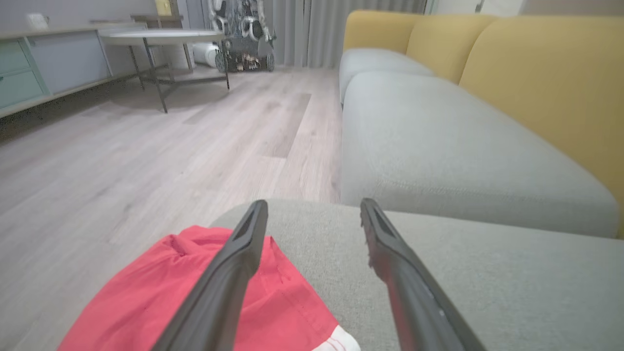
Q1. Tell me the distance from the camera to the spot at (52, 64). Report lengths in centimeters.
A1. 134

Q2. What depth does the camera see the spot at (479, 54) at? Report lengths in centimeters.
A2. 112

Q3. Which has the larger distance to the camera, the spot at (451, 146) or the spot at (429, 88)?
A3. spot at (429, 88)

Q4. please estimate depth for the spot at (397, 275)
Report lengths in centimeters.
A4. 7

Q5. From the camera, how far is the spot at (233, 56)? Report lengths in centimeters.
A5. 272

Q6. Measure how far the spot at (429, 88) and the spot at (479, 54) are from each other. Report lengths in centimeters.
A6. 46

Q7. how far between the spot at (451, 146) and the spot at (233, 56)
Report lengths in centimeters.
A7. 288

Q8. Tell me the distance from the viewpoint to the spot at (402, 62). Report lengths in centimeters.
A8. 170

